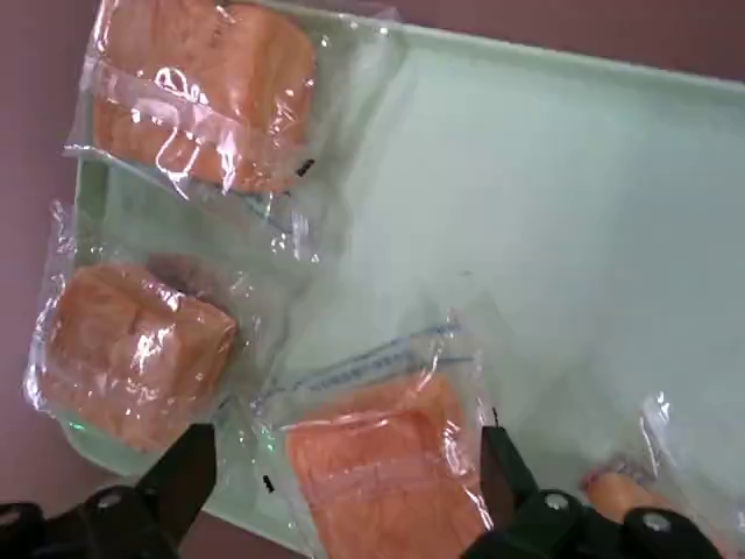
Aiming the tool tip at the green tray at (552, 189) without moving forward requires 0.085m right and 0.087m up.
